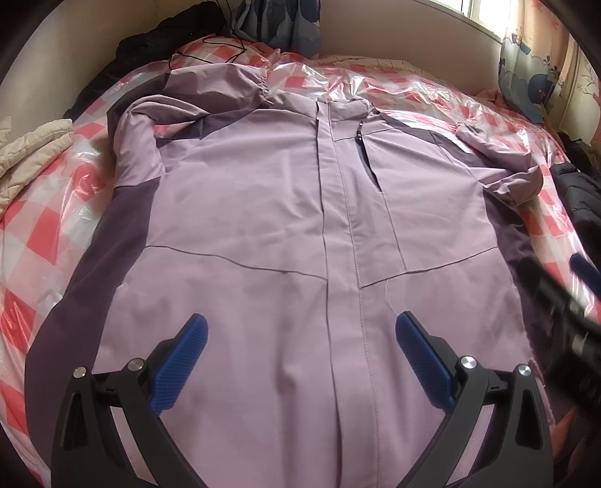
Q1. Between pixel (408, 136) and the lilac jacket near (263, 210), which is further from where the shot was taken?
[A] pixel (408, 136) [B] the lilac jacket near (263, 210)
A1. [A] pixel (408, 136)

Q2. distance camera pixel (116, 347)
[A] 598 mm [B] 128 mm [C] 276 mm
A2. [B] 128 mm

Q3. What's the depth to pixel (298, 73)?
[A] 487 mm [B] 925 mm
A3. [A] 487 mm

